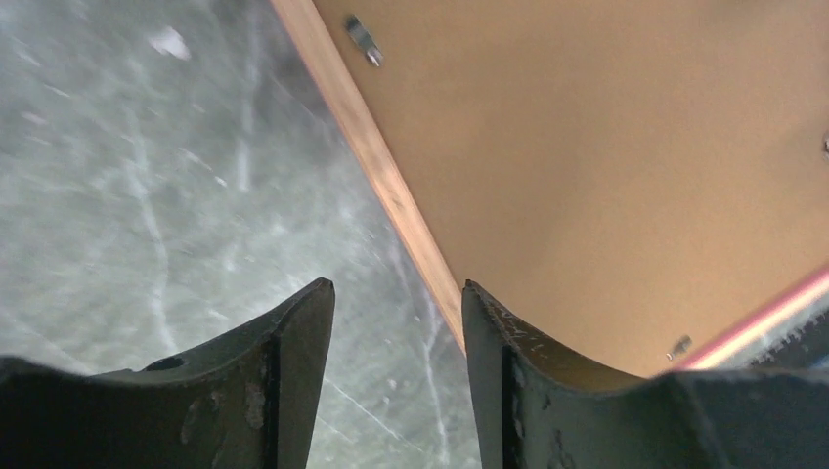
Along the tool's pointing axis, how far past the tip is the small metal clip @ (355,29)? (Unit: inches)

About 4.6 inches

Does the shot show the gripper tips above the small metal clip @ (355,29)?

No

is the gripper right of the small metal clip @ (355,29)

Yes

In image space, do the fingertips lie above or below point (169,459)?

Above

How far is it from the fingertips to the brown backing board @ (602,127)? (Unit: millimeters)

About 176 millimeters

